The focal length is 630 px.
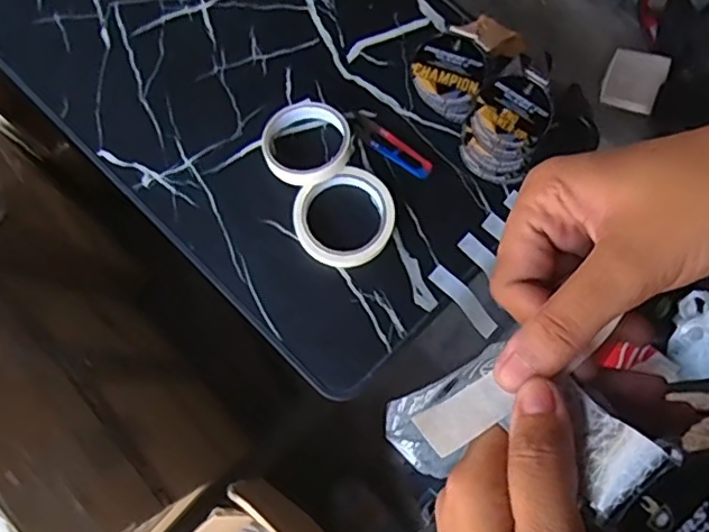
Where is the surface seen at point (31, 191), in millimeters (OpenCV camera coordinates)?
(-475, -110, 934)

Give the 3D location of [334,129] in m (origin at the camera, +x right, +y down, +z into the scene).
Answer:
(-0.020, -0.139, 0.648)

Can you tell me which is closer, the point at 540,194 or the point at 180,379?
the point at 540,194

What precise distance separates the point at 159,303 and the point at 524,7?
0.833 metres

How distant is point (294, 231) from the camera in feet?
2.041

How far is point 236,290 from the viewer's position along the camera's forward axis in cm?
61.3

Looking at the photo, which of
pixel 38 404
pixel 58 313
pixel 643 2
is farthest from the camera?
pixel 643 2

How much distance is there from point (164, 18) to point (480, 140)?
1.179 ft

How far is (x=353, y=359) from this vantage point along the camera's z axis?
60.0 centimetres

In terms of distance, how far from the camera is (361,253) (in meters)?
0.606

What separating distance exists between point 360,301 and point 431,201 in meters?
0.124

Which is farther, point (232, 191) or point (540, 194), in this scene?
point (232, 191)

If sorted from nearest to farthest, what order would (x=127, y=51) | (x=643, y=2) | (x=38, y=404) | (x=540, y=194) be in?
(x=540, y=194)
(x=38, y=404)
(x=127, y=51)
(x=643, y=2)

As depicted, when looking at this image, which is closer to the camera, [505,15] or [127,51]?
[127,51]

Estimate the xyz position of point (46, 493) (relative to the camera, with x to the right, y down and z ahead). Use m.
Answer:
(-0.248, 0.183, 0.511)

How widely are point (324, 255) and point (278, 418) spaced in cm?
66.7

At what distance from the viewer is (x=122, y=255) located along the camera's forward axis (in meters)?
1.149

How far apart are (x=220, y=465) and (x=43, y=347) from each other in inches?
13.24

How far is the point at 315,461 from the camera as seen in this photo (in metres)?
1.188

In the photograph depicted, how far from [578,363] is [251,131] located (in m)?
0.501

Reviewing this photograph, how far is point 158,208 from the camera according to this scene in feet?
2.066

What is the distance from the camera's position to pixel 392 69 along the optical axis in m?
0.665

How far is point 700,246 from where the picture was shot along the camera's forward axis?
193 millimetres
